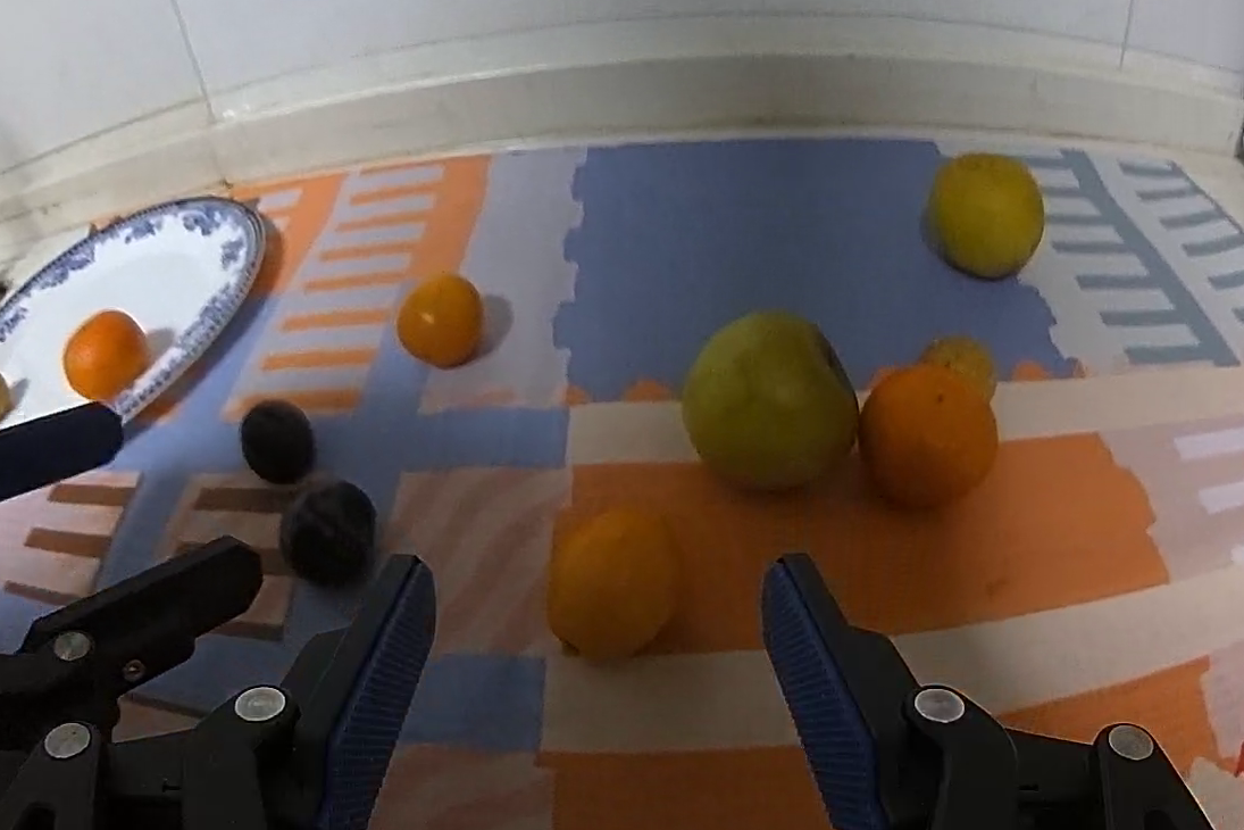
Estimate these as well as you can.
If this photo were mirrored by mistake, on which side of the yellow fruit at x=982, y=199 would the green fruit at x=767, y=399 appear, right or left? Right
If the green fruit at x=767, y=399 were spun around to face directly toward the yellow fruit at x=982, y=199, which side of the picture would it be facing, right or left? Right
To remove the large orange at x=925, y=424 from the shot by discarding one half, right or left, which half goes? Right
Tearing strips off a print of this image starting at its bottom, which of the yellow fruit at x=982, y=199 or the green fruit at x=767, y=399 is torn away first? The green fruit
With y measured upward from the image's bottom edge, which of the yellow fruit at x=982, y=199 or the green fruit at x=767, y=399 comes first when sorting by y ascending? The green fruit
